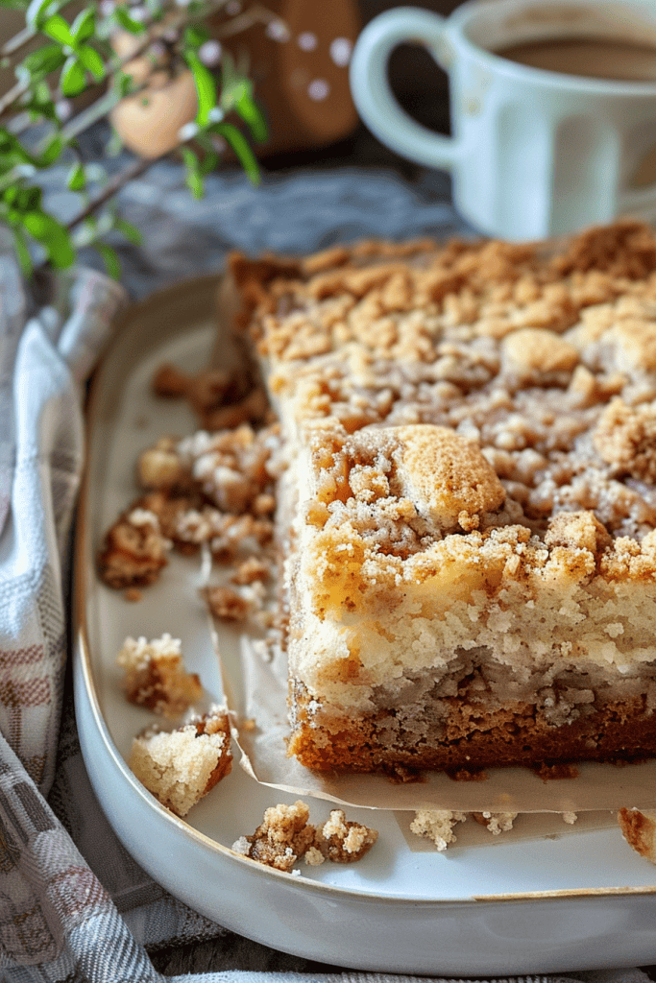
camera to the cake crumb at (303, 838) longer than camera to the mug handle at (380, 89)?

no

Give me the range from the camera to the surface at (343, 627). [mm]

~410 millimeters

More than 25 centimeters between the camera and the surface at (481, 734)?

yes

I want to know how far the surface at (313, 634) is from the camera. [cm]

~41.4 centimeters

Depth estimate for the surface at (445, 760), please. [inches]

~17.2 inches

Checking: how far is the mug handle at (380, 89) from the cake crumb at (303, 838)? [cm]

~34.1 centimeters

